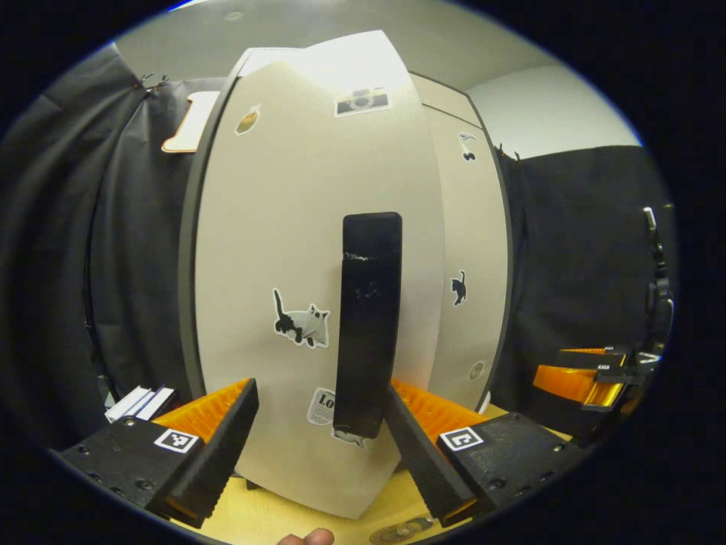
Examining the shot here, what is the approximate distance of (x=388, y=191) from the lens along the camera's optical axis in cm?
14.4

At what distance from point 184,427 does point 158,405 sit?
41.4 centimetres

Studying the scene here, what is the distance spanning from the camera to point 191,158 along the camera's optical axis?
17.86 inches

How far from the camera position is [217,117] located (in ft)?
0.685

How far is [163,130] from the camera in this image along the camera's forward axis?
39.7 centimetres

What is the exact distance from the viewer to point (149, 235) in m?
0.425

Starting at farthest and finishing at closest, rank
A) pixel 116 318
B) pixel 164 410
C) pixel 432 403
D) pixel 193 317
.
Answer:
pixel 116 318, pixel 164 410, pixel 193 317, pixel 432 403

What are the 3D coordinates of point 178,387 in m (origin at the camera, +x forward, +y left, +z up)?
(0.469, 0.514, -0.389)

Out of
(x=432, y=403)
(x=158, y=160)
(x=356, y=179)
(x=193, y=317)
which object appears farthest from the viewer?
(x=158, y=160)

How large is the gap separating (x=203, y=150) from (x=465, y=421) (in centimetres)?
35.8

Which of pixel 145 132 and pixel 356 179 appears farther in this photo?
pixel 145 132

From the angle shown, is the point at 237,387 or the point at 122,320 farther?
the point at 122,320

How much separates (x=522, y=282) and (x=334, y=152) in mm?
1032

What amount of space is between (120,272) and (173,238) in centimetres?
18.3

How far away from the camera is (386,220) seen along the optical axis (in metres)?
0.119

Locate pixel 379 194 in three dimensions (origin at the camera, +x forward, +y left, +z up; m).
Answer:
(0.146, -0.012, 0.055)

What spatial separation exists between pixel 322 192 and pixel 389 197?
0.157ft

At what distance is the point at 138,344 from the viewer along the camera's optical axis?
409 mm

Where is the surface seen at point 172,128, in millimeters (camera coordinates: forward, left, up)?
(408, 512, 488)

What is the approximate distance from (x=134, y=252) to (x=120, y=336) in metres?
0.261

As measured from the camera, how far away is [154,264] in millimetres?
439

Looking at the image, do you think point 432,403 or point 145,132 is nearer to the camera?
point 432,403

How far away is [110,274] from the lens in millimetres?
347
